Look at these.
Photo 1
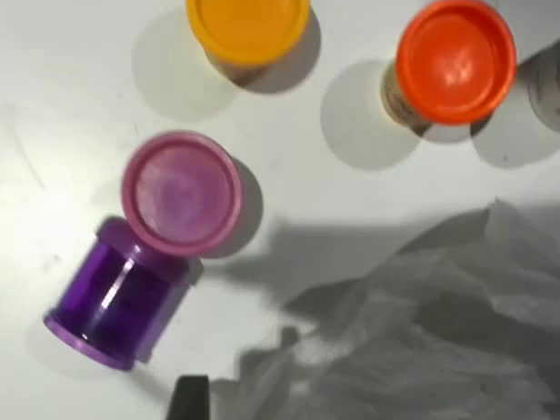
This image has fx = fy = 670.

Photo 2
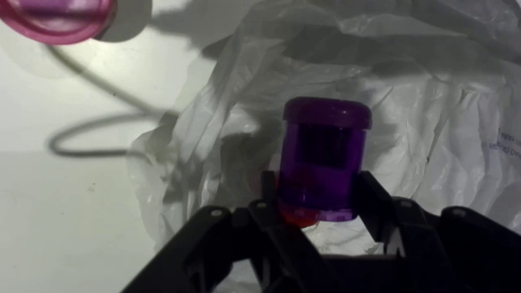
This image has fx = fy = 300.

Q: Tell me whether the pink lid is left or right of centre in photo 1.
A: Left
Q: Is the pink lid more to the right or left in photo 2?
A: Left
